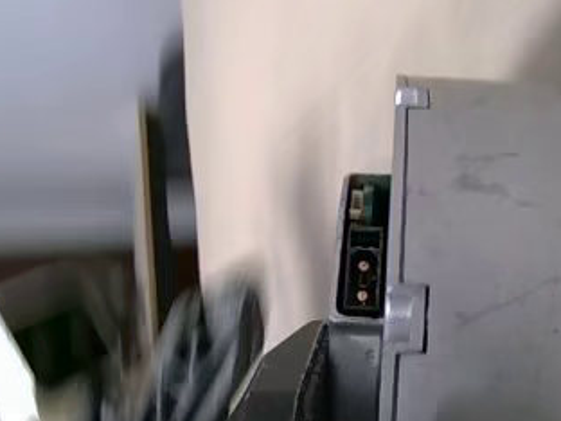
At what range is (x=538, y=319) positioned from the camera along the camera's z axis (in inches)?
2.90

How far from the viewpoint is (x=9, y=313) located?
0.835ft

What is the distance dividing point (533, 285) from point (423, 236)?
0.044 feet

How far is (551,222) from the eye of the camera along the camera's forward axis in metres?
0.080

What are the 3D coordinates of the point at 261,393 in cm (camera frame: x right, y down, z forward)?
(-0.2, 2.0, 7.9)

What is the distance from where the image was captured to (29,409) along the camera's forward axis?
0.800 ft

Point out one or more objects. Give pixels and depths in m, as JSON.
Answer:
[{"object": "motor housing", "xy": [497, 348], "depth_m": 0.073}]

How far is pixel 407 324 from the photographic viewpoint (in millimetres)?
74

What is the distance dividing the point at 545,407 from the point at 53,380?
0.684 feet

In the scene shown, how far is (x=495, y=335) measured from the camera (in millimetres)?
73

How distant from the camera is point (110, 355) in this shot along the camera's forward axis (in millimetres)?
260

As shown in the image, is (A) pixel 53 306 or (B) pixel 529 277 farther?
(A) pixel 53 306

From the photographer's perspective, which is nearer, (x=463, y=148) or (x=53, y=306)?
(x=463, y=148)

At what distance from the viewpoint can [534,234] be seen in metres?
0.079

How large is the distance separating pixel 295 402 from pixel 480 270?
0.025m

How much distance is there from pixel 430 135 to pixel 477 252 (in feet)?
0.067

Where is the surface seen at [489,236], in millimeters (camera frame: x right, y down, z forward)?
(24, 3, 79)
